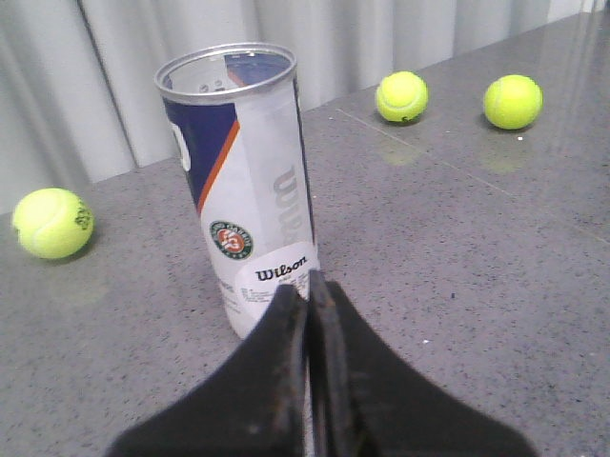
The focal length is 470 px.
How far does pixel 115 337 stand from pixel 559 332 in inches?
13.21

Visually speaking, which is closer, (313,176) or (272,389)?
(272,389)

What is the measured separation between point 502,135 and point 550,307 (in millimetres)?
282

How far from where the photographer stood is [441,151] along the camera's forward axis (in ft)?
1.84

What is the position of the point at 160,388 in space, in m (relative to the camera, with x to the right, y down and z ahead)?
(-0.103, 0.128, 0.332)

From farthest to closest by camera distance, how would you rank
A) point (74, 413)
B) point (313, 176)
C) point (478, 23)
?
1. point (478, 23)
2. point (313, 176)
3. point (74, 413)

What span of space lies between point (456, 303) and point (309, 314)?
0.28m

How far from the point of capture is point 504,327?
346 mm

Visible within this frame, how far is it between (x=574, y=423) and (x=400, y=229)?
210 mm

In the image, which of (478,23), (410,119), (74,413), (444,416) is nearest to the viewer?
(444,416)

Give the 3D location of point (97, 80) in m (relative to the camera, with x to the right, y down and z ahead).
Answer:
(-0.236, -0.144, 0.534)

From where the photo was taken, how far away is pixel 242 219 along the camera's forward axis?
0.871 ft

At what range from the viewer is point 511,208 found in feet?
1.51

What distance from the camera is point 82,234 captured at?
448 mm

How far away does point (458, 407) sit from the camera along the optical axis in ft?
0.22

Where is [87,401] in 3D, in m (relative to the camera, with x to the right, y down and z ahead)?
(-0.153, 0.136, 0.330)

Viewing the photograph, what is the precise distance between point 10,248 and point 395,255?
0.39 m

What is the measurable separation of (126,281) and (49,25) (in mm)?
280

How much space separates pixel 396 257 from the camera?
0.42 meters

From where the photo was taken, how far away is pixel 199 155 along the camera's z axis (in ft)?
0.81

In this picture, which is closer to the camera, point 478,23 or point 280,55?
point 280,55

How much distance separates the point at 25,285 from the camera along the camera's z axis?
43.7 cm

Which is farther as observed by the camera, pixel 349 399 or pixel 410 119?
pixel 410 119
